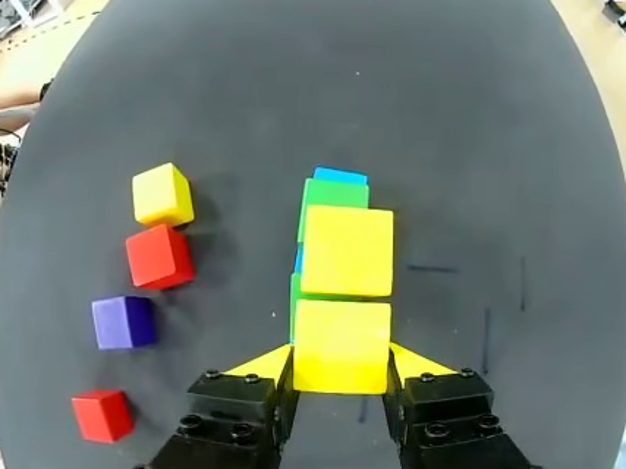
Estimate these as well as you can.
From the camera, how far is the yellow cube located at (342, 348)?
Depth: 9.0 centimetres.
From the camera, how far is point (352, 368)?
Depth: 8.9 centimetres.
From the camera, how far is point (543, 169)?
Depth: 20.7 centimetres.
